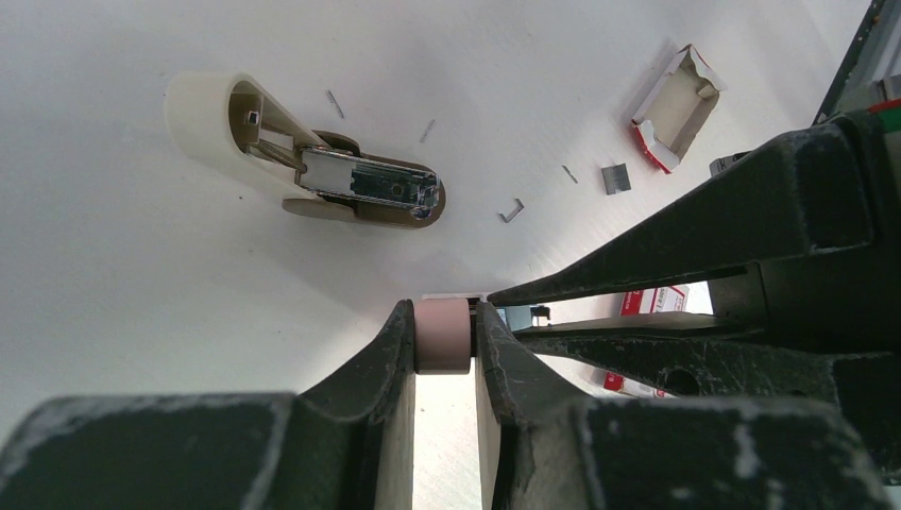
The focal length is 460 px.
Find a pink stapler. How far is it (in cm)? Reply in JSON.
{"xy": [442, 337], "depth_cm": 12.4}
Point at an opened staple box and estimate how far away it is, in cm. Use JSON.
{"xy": [677, 106], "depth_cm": 27.8}
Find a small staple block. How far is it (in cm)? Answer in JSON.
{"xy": [615, 177], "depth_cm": 25.1}
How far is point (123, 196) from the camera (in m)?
0.153
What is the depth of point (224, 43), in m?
0.170
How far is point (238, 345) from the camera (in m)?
0.166
